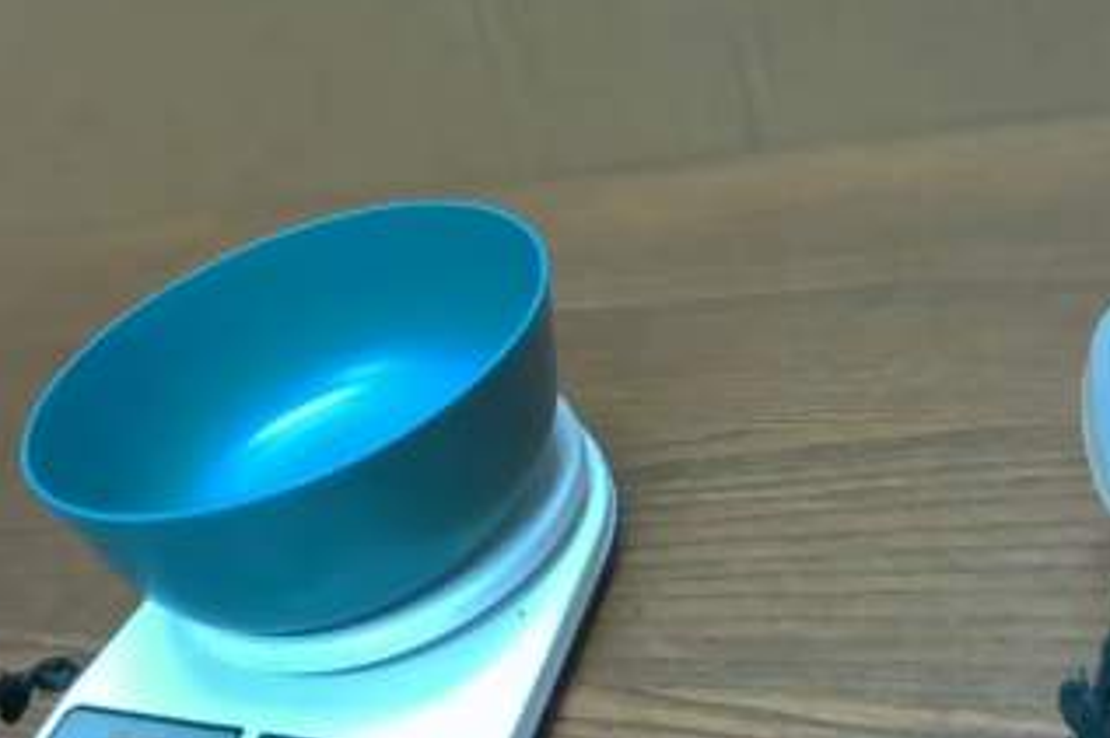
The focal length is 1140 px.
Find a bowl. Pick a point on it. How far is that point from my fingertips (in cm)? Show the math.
Where the fingertips would meet: at (544, 663), depth ≈ 9.5 cm
Bowl: at (288, 431), depth ≈ 41.8 cm
Forward = object depth - fingertip depth = 41.8 - 9.5 = 32.3 cm
Right of the fingertips ≈ -9.5 cm
Down from the fingertips ≈ 3.3 cm
Total distance = √(forward² + right² + down²) = √(32.3² + (-9.5)² + 3.3²) = 33.8 cm
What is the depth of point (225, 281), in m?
0.42
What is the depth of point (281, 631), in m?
0.31
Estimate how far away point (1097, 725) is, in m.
0.10
